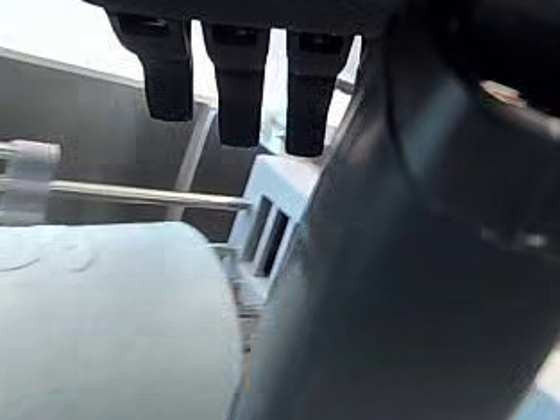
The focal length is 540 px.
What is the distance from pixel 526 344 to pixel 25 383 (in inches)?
5.35

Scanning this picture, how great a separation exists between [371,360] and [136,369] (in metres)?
0.118

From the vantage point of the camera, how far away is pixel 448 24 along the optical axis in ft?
0.175

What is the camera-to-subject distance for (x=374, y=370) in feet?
0.210

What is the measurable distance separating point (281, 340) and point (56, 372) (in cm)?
10.7

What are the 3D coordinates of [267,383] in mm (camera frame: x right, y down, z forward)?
(-1, 23, 76)

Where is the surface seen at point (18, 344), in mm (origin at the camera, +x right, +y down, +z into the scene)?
(-69, 35, 156)

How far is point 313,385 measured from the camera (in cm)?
7.0

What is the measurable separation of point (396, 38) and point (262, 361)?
4.8 cm

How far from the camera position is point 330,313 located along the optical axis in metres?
0.064

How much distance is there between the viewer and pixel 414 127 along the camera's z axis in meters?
0.051

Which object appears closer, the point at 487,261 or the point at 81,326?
the point at 487,261

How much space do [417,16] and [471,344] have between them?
0.116 ft

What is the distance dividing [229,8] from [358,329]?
45mm

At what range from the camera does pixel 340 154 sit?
6.2cm

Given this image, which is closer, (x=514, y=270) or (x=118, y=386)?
(x=514, y=270)

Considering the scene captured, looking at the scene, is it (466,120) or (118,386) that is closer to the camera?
(466,120)

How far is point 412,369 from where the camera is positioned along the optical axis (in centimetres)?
6.2

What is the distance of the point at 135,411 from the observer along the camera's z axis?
0.537 feet

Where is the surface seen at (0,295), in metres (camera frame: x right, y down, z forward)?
(-0.076, 0.023, 0.160)

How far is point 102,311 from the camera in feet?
0.551
